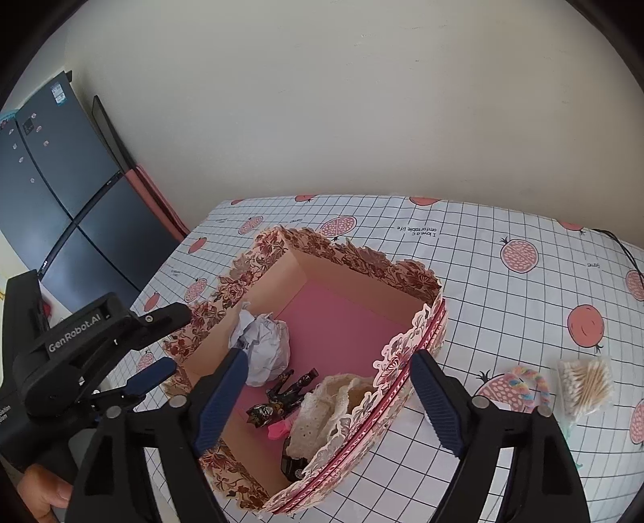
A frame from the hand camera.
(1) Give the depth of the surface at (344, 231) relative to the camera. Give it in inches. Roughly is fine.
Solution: 17 inches
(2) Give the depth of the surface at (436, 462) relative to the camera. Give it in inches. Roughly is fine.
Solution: 7 inches
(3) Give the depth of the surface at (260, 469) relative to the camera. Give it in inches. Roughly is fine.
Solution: 7 inches
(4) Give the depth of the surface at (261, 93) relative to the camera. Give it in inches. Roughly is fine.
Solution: 18 inches
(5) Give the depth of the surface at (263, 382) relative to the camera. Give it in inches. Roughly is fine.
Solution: 11 inches
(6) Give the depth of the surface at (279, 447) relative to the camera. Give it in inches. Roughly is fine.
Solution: 9 inches
